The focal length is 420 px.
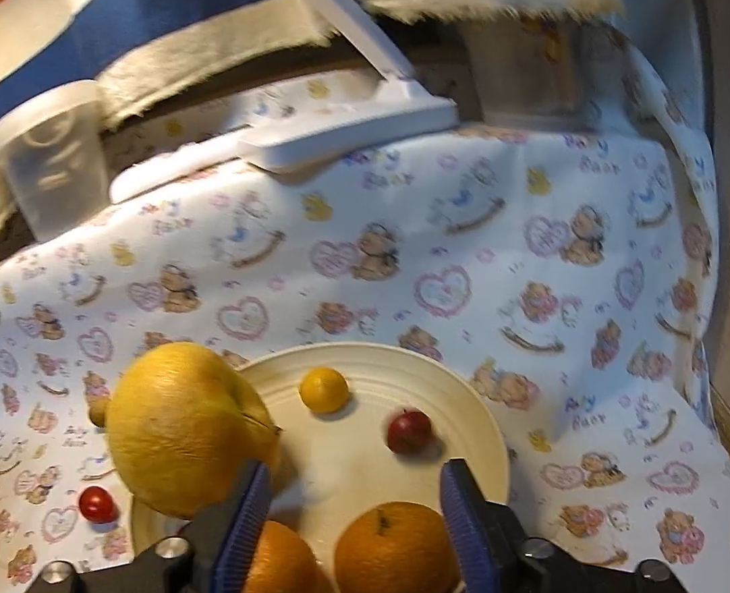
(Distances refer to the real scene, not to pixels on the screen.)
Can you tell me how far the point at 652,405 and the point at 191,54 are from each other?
0.419 meters

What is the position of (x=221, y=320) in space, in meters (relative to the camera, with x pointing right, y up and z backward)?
(-0.097, -0.014, -0.268)

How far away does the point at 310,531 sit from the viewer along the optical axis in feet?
0.565

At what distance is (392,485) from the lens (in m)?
0.189

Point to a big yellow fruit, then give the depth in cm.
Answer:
[183, 425], 14.7 cm

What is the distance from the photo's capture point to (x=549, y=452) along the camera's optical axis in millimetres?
230

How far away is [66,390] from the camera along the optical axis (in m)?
0.290

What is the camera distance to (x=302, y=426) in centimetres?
23.4

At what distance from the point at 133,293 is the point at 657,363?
0.385 m

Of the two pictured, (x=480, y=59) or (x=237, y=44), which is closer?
(x=480, y=59)

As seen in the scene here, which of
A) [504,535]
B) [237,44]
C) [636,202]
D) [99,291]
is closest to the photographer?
[504,535]

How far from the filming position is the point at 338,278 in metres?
0.256

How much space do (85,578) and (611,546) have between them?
0.211m

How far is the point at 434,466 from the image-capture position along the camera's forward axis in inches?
7.63

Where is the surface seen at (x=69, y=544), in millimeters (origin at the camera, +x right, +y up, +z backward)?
(-185, -144, -172)

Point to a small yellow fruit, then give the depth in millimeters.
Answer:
(324, 387), 236 millimeters

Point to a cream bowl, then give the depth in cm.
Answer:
(480,419), 19.8 cm

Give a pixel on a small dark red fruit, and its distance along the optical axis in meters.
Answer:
[408, 431], 0.200 meters

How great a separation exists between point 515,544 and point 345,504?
5.10 inches

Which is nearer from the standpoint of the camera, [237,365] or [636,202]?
[636,202]

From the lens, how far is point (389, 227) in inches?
9.43
